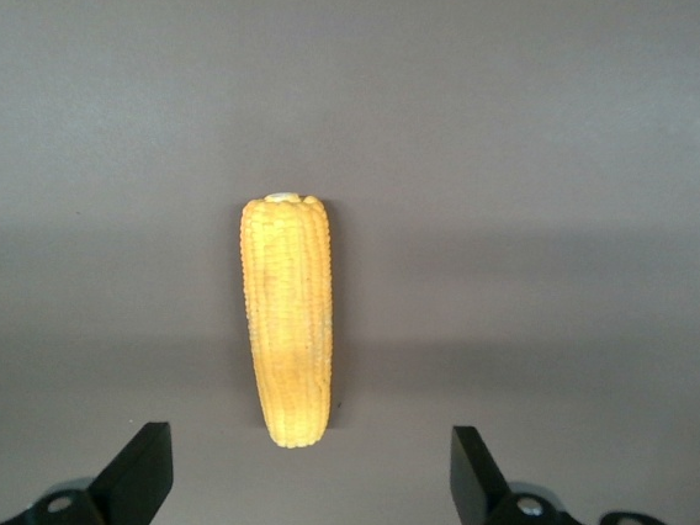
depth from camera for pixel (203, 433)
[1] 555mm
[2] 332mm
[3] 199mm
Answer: 2
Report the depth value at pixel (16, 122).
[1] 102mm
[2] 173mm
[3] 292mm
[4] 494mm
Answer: 3
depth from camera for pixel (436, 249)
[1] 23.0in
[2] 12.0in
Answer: 2
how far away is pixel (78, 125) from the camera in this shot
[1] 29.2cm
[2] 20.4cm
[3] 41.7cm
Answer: 1
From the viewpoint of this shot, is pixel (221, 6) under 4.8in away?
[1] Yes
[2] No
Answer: 2
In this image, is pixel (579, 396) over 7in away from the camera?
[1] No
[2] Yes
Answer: 2
